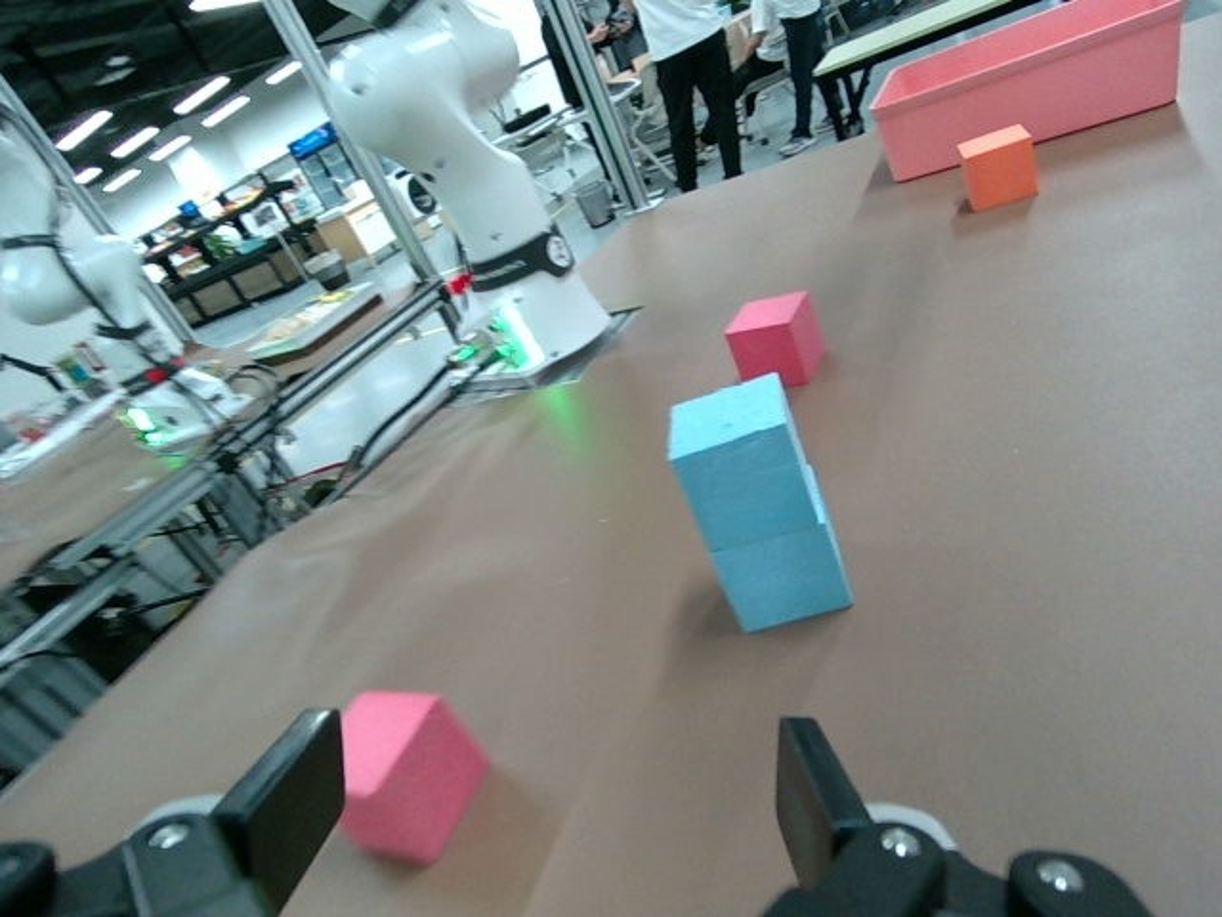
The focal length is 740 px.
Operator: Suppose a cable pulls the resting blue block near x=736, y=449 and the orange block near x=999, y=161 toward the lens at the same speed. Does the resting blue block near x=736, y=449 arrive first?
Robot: Yes.
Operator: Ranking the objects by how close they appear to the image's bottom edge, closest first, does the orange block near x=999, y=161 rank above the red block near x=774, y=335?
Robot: No.
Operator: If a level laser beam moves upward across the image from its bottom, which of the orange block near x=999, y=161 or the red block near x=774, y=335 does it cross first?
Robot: The red block.
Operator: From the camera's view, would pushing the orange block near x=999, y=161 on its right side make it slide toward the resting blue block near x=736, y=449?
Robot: Yes.
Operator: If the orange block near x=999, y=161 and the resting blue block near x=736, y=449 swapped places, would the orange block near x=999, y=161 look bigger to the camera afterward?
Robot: Yes.
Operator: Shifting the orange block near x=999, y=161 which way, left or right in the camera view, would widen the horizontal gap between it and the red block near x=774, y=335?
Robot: Right.
